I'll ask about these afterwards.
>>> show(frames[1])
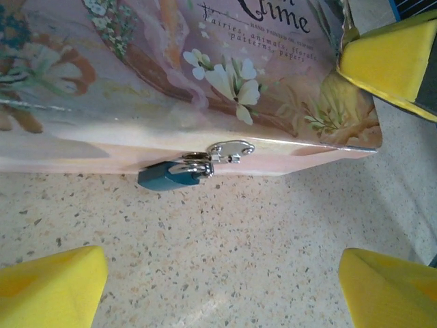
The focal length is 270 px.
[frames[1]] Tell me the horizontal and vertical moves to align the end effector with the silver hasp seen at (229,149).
Right 0.3 cm, up 2.7 cm
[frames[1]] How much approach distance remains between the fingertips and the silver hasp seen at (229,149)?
3.5 cm
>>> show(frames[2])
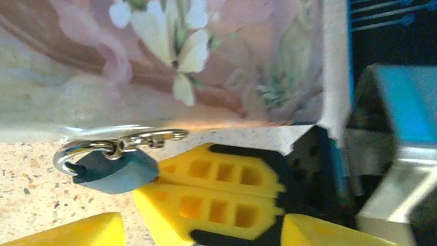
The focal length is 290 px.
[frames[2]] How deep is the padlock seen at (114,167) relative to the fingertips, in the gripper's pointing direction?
1.0 cm
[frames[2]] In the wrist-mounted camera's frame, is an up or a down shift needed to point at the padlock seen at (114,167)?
Up
